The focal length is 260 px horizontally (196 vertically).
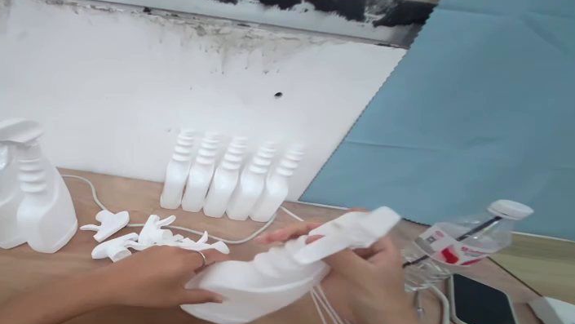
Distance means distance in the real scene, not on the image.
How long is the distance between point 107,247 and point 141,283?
0.18 metres

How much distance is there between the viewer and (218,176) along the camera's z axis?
495mm

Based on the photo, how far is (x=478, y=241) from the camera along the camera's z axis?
45.8 cm

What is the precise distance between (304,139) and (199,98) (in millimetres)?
247

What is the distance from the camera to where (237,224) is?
0.52 meters

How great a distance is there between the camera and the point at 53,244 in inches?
10.96

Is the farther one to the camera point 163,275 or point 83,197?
point 83,197

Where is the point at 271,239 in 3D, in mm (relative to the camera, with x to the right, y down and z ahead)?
(-11, 89, 231)

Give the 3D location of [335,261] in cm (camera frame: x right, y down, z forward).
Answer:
(3.5, 9.7, 20.7)

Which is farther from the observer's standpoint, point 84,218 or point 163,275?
point 84,218

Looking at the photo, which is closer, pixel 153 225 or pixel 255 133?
pixel 153 225

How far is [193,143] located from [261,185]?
0.17 metres

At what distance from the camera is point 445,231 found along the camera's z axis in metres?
0.47

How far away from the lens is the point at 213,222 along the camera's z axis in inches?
19.67

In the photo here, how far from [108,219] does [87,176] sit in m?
0.24

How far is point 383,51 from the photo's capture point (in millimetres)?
556

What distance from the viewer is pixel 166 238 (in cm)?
36.2

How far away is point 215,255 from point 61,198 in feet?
0.87

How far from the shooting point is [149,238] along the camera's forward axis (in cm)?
36.6

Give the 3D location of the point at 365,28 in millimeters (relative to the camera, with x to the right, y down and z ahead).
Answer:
(108, -285, 571)

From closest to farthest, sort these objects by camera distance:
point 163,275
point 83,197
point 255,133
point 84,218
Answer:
1. point 163,275
2. point 84,218
3. point 83,197
4. point 255,133

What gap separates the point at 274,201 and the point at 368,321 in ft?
1.10

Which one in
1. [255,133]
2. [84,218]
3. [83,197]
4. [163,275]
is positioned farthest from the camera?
[255,133]
